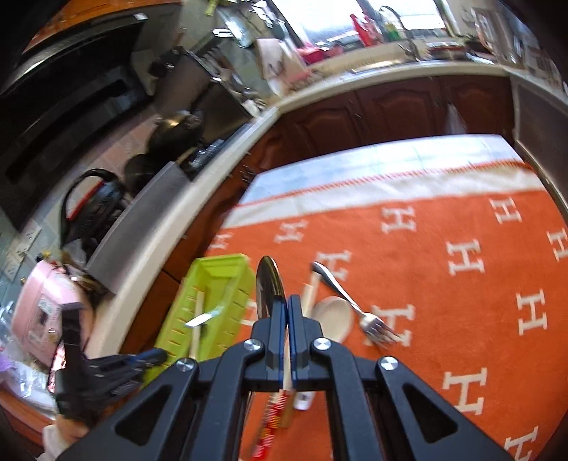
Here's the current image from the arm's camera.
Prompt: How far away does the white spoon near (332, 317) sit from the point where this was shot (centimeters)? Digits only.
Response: 21.0

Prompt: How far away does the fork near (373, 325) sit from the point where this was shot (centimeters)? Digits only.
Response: 20.0

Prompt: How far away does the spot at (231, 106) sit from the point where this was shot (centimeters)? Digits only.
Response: 78.3

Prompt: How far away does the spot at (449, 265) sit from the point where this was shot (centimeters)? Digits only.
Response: 19.2

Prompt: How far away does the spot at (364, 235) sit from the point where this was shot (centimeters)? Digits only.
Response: 28.4

